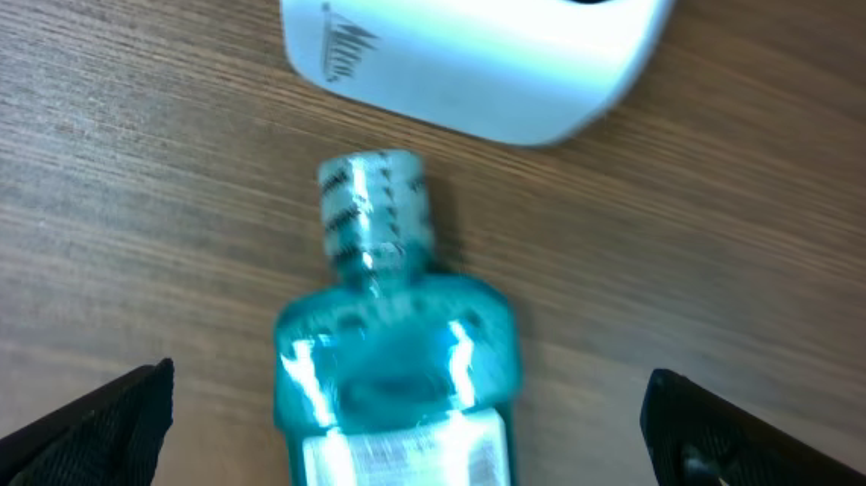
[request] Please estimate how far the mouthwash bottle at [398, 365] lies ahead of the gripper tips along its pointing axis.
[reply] 3.3 centimeters
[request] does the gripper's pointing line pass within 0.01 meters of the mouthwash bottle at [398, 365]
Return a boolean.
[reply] false
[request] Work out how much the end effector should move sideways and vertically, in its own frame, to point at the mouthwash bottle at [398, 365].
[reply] left 0.2 centimeters / down 2.3 centimeters
